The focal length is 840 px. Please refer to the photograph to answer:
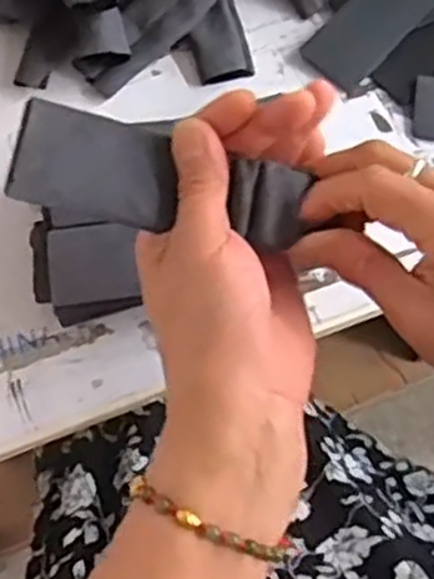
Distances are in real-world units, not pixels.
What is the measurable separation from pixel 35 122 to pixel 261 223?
10.4 cm

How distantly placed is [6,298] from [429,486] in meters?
0.429

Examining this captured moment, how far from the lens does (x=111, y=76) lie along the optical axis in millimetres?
539

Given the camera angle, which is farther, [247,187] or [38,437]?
[38,437]

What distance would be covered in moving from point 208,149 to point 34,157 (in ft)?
0.239

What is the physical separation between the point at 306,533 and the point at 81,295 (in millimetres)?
184

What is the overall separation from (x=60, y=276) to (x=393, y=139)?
240mm

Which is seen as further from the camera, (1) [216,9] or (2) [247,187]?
(1) [216,9]

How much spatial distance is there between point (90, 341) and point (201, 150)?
6.93 inches

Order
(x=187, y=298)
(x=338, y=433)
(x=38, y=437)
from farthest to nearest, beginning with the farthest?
(x=338, y=433)
(x=38, y=437)
(x=187, y=298)

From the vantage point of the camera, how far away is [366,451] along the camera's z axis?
0.780 metres

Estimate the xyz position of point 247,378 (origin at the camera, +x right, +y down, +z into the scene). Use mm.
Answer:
(12, 34, 334)

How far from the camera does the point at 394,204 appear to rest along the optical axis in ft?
1.106

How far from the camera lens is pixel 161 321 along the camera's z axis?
0.346 metres

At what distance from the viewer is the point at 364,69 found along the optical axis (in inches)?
25.29

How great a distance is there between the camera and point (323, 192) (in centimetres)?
35.5

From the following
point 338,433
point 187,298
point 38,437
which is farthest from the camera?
point 338,433

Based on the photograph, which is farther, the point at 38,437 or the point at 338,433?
the point at 338,433

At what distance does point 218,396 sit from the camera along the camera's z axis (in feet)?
1.084

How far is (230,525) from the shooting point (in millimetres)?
329

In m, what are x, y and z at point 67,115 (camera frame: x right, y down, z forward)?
(-0.063, -0.073, 0.345)

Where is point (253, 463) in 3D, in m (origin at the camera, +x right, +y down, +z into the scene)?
(0.014, 0.066, 0.334)

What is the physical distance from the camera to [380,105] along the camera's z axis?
557 millimetres
